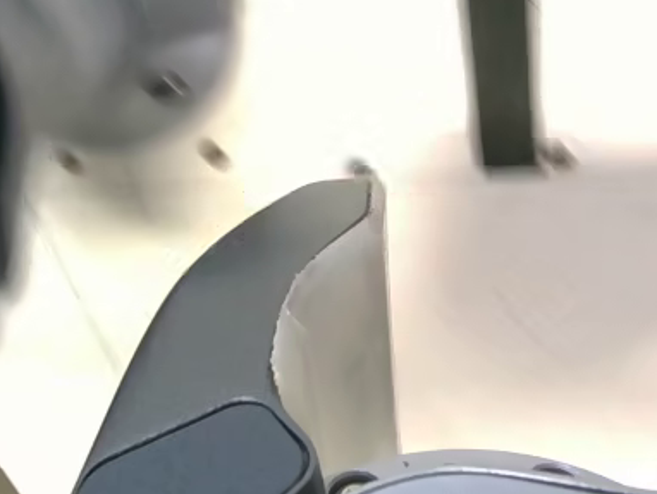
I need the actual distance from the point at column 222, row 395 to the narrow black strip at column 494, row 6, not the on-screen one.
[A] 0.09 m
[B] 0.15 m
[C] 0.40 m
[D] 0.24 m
[B] 0.15 m
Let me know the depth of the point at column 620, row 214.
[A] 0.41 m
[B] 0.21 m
[B] 0.21 m
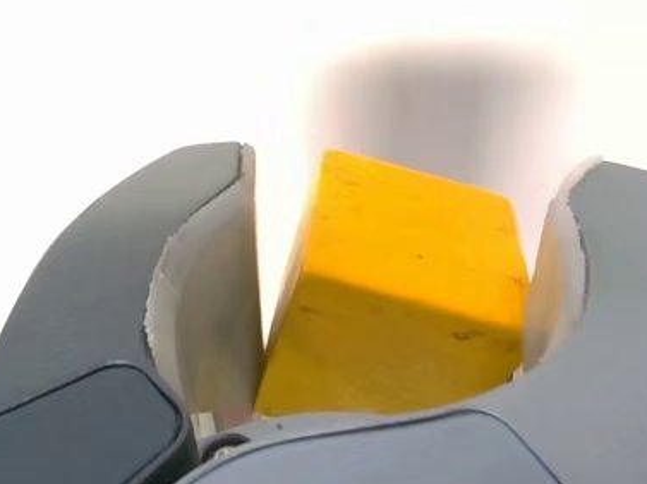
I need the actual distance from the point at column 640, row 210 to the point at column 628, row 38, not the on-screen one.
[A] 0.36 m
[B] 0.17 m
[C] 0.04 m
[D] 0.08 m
[B] 0.17 m
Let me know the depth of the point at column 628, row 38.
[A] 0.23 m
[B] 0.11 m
[A] 0.23 m
